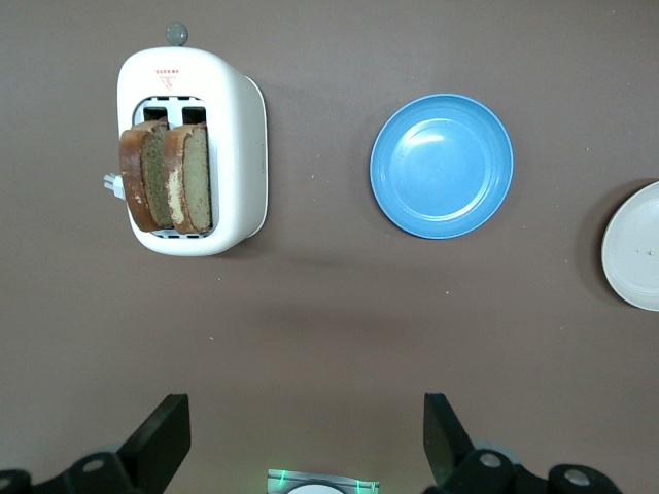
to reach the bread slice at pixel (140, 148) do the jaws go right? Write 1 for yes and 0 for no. 0
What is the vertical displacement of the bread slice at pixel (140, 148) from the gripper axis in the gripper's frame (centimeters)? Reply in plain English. In gripper coordinates, the vertical delta from the gripper's pointing axis to the bread slice at pixel (140, 148) is 13.8 centimetres up.
